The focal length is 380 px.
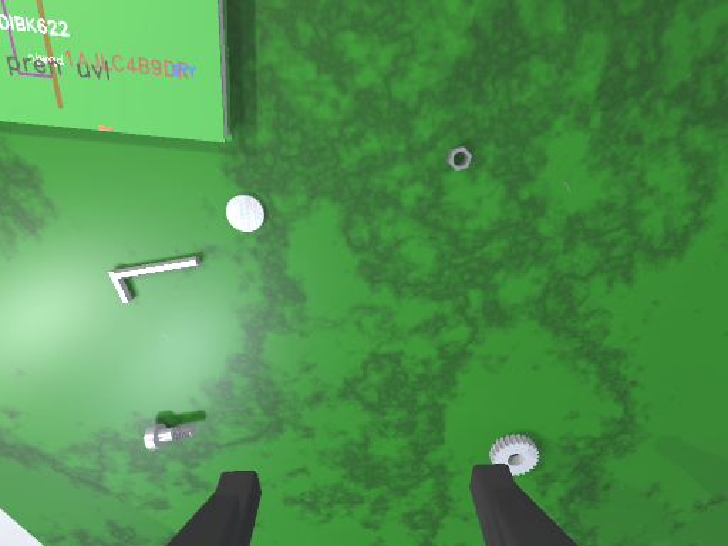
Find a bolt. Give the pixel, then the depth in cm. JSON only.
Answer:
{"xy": [165, 432], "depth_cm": 23.8}

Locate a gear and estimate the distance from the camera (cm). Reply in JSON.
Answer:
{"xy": [515, 447], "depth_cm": 25.1}

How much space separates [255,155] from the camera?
0.182 metres

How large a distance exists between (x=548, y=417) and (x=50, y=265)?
311 mm

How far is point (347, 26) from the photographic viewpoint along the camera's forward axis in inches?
6.38

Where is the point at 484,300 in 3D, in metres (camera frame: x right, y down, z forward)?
(0.069, 0.016, 0.215)

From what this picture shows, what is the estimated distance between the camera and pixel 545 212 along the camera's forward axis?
0.196m

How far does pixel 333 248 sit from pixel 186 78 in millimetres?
99

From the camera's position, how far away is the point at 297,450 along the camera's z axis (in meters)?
0.258

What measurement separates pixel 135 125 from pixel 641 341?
11.62 inches

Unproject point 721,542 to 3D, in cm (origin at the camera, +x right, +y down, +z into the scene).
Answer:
(29.0, 21.9, 30.7)

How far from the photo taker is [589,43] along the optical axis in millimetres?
166

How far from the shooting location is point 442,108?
175mm

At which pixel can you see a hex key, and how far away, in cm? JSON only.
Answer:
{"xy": [147, 269], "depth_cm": 19.9}

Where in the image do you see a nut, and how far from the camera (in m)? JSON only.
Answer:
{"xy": [464, 164], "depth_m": 0.181}

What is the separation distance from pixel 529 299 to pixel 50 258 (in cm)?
26.3

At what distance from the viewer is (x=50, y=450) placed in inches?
10.02

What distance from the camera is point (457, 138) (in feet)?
0.593

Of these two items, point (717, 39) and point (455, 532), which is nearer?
point (717, 39)

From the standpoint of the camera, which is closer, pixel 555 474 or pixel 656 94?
pixel 656 94

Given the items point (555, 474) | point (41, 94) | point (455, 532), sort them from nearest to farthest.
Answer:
point (41, 94) < point (555, 474) < point (455, 532)

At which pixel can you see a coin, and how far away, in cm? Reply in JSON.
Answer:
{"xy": [245, 212], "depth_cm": 19.1}
